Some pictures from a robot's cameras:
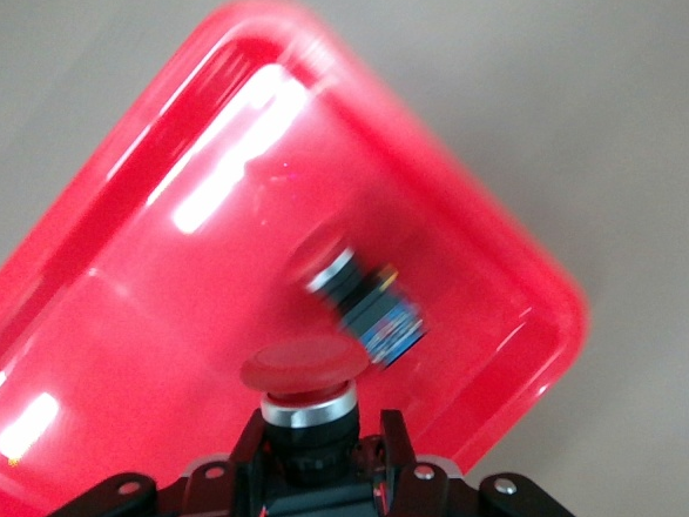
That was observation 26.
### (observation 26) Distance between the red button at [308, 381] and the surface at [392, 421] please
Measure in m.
about 0.038 m

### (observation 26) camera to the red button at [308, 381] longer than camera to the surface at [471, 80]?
no

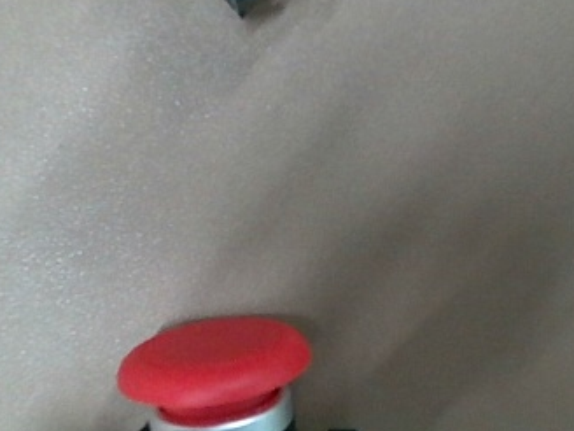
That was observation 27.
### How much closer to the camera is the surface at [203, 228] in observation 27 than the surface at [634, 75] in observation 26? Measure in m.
0.101 m

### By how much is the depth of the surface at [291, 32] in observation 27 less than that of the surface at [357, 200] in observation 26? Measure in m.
0.102 m

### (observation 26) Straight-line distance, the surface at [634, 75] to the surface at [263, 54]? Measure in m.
about 0.209 m

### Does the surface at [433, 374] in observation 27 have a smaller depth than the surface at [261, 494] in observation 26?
no

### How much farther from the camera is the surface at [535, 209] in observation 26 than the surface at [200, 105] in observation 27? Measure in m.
0.113 m

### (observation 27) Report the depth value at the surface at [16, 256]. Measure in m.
about 0.151 m

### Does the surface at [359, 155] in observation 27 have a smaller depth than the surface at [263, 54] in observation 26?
yes

